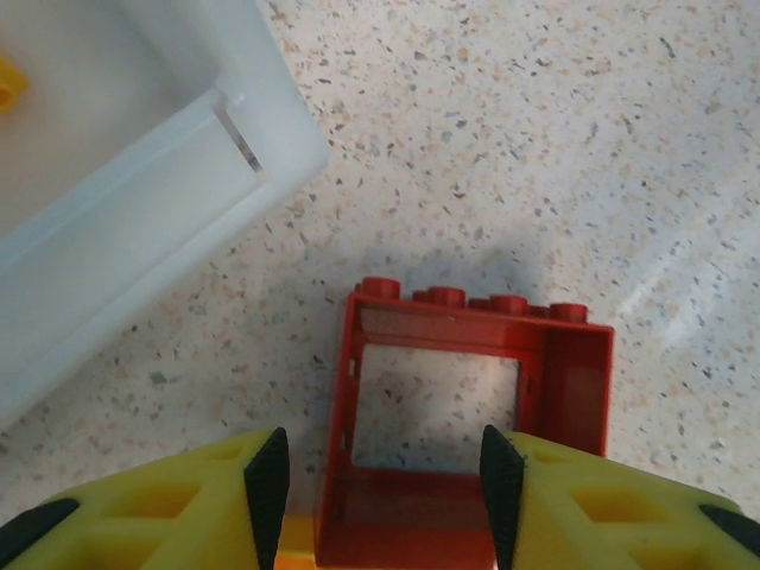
1. How far do I shift left or right to line up with the red frame brick at (475, 403)? Use a full sentence.
The side-to-side move that centers the gripper on the red frame brick at (475, 403) is 2.6 centimetres right.
2. How far forward is the red frame brick at (475, 403), measured from the fingertips along where the gripper points? Use a full sentence.
Moving straight along its axis, the tool tip reaches the level of the red frame brick at (475, 403) after 3.8 centimetres.
